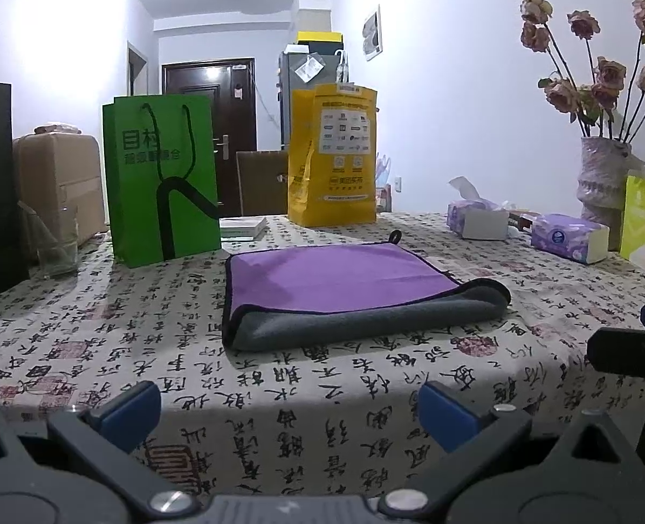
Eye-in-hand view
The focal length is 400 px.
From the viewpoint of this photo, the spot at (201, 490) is 25.9 cm away.
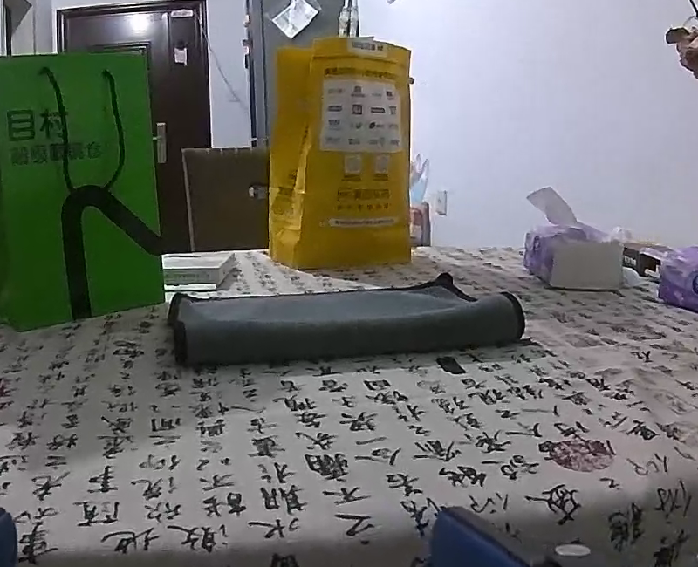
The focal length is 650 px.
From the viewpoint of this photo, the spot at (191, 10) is 471.9 cm away.
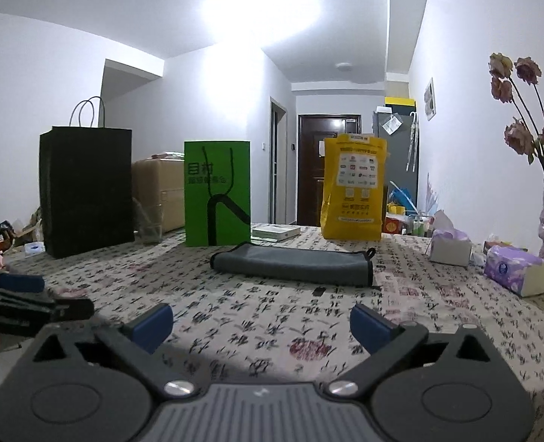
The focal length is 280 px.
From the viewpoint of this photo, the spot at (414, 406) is 4.3 cm away.
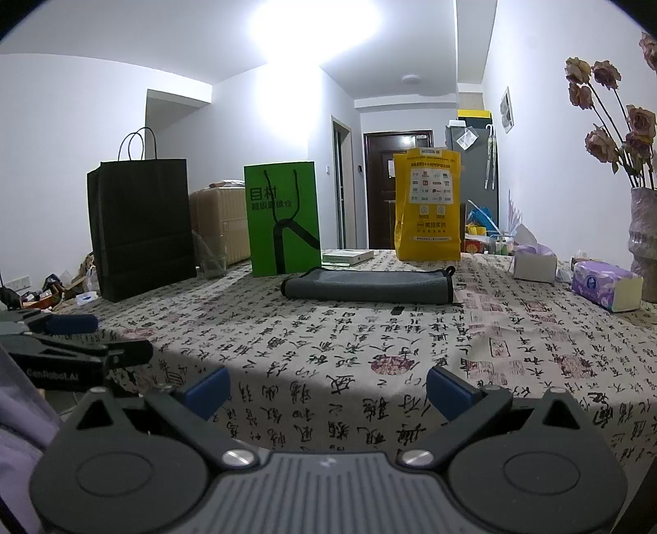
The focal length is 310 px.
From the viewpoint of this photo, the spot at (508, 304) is 44.9 cm away.
